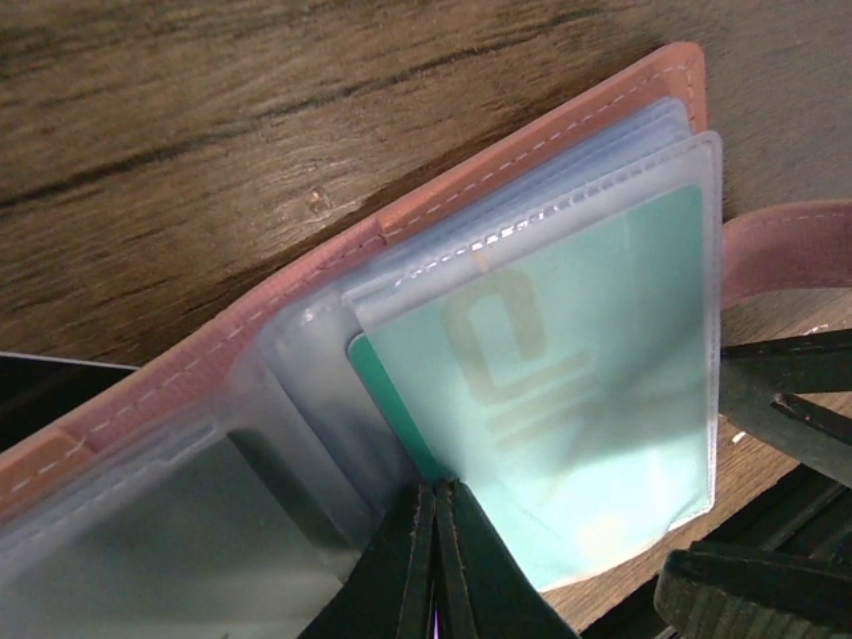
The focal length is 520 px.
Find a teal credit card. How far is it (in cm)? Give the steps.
Position in the image: (586, 386)
Edges: (424, 475), (712, 345)
Apparent size = sqrt((712 - 424)^2 + (475 - 345)^2) = 316 px
Actual size: about 5.5 cm
Distance = focal length * actual size / apparent size = 520 * 5.5 / 316 = 9.1 cm
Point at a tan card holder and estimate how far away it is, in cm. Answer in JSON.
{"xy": [200, 366], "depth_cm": 6.0}
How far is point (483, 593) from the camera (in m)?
0.057
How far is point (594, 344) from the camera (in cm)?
8.3
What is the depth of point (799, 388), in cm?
10.8
